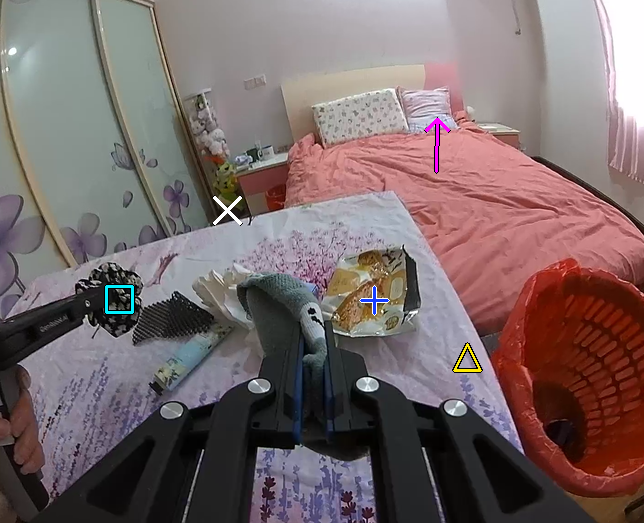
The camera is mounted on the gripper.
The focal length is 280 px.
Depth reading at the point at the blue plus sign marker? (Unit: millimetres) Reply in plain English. 270 millimeters from the camera.
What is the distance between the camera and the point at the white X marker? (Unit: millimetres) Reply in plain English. 2294 millimeters, roughly.
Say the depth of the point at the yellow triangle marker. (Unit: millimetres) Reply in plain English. It's 206 millimeters away.
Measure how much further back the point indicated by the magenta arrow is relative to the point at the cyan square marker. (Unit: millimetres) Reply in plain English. The gap is 1633 millimeters.
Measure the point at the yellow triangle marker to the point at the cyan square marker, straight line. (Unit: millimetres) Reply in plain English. ~302 millimeters
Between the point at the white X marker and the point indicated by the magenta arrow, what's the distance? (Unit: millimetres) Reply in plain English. 1861 millimeters or so.
